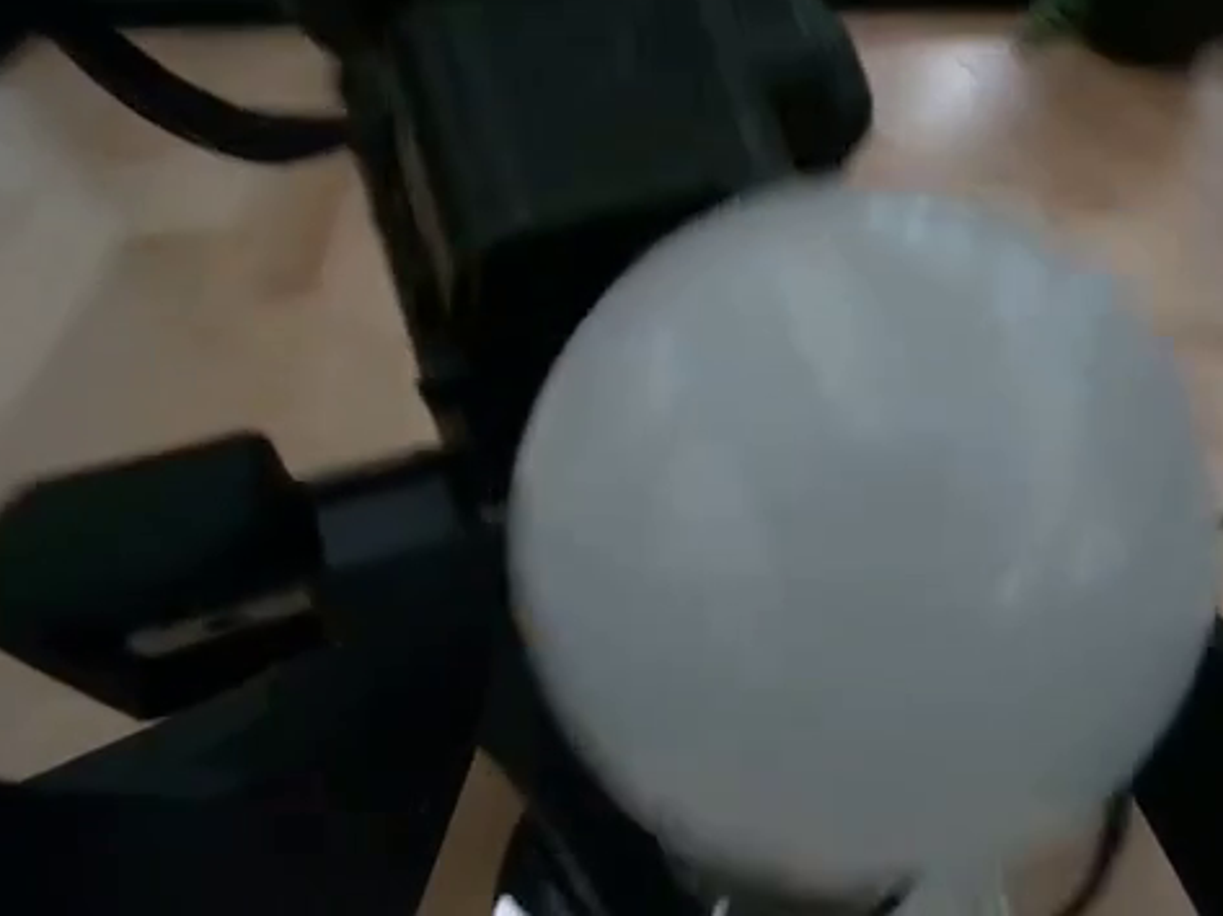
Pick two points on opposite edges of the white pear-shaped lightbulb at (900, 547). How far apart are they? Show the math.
Actual size ≈ 6.3 cm
Edges: (512, 496), (1215, 589)
Size in pixels = √((1215 − 512)² + (589 − 496)²) = 709 px
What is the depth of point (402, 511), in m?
0.128
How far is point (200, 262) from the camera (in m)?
0.322
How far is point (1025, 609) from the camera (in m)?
0.066
